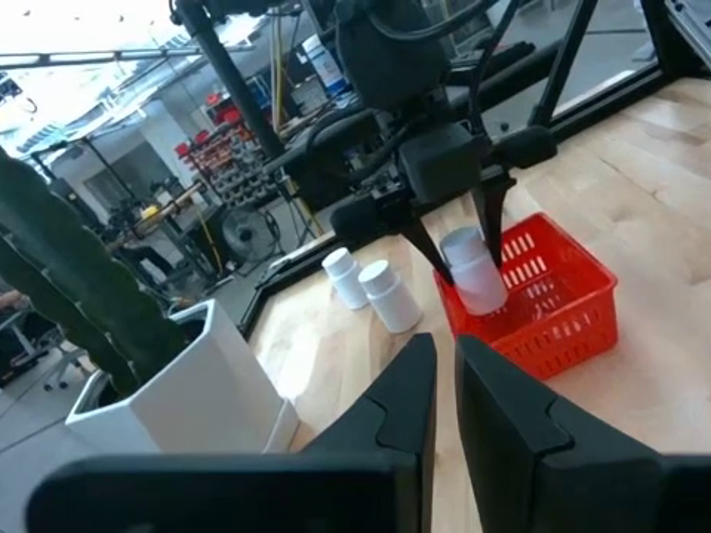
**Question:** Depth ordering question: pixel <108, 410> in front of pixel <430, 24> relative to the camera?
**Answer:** no

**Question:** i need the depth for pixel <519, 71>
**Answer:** 1030 mm

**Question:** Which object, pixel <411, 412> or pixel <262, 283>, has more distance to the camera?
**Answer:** pixel <262, 283>

